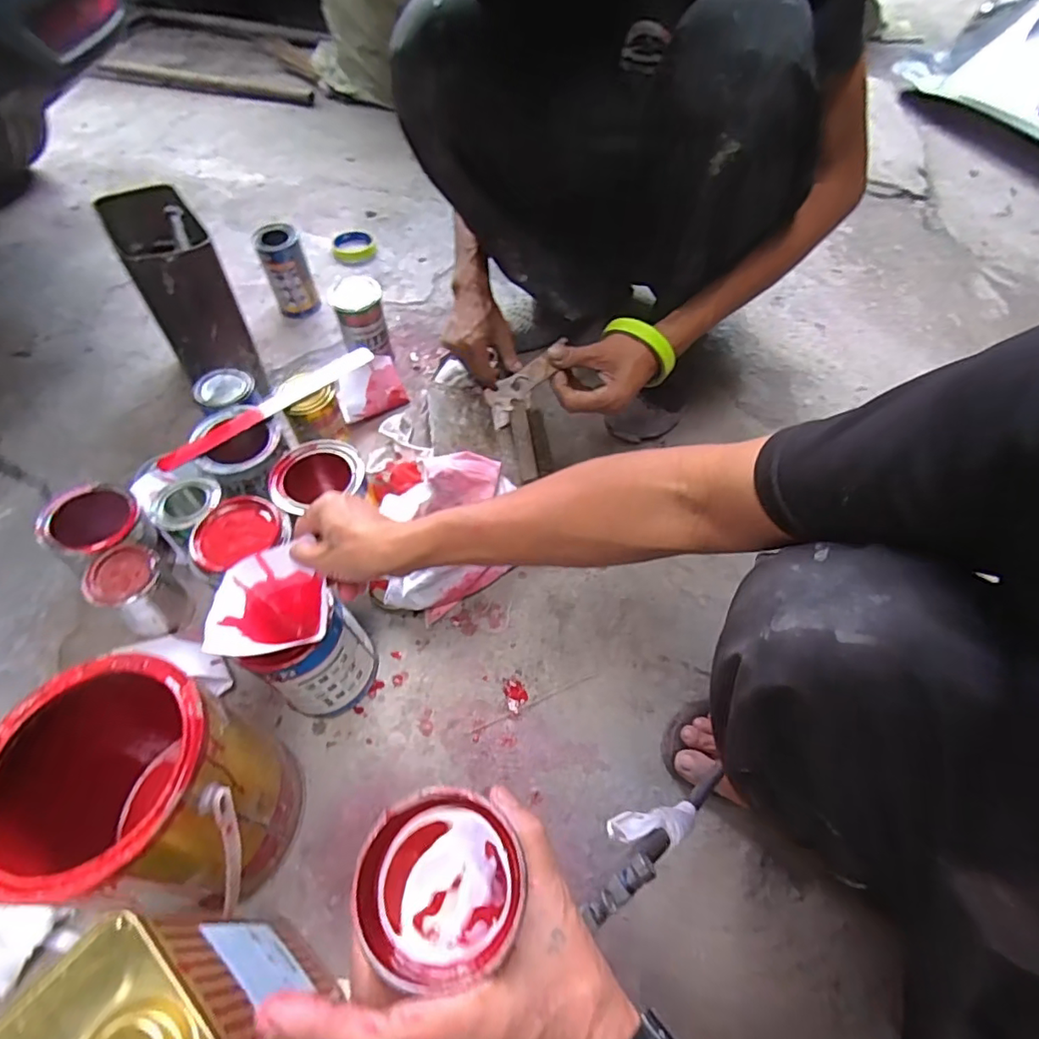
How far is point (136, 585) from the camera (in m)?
0.614
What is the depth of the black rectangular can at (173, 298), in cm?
80.9
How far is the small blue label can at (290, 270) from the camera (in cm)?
96.7
